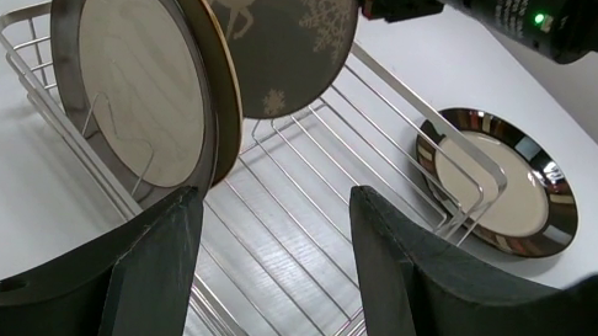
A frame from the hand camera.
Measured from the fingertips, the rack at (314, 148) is 42 centimeters away.
